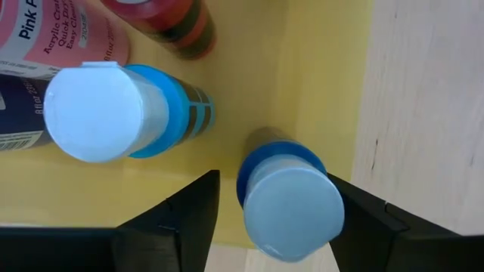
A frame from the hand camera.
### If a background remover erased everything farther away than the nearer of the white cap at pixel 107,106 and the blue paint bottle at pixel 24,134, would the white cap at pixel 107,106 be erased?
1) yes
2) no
2

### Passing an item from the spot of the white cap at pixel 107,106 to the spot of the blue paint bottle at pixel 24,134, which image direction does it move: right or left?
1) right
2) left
2

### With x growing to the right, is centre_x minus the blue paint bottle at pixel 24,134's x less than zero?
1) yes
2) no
2

